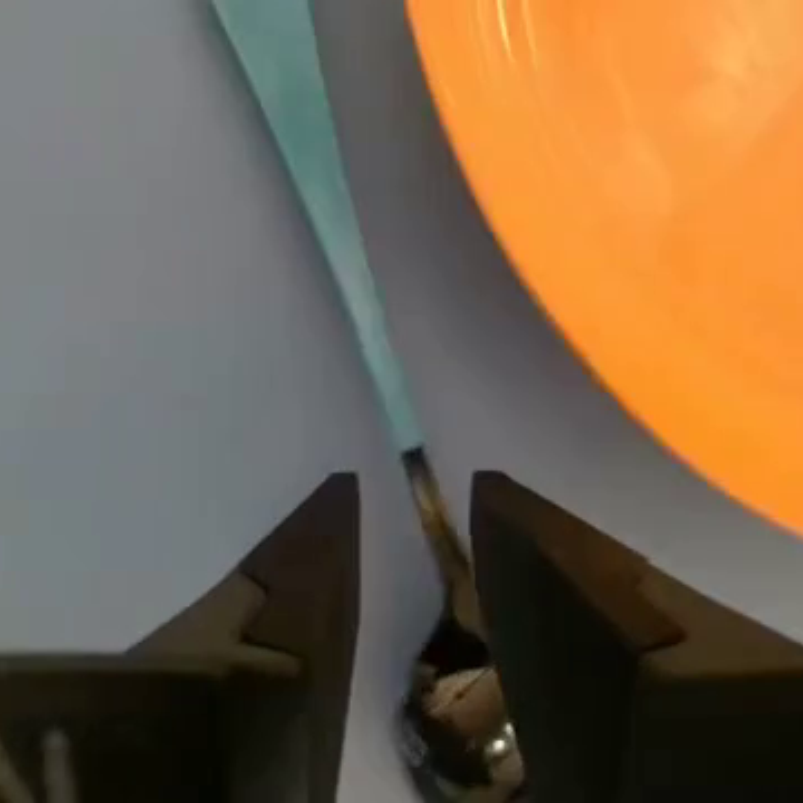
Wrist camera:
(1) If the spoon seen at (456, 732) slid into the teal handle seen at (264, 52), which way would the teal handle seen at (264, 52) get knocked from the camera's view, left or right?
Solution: Left
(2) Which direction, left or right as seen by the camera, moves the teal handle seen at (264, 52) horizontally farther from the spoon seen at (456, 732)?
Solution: Left
